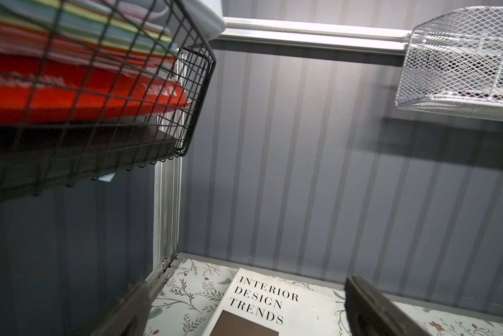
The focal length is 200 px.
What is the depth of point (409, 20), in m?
0.360
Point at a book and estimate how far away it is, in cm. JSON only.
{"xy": [270, 316], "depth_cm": 28.6}
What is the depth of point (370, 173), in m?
0.412
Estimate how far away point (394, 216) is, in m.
0.420
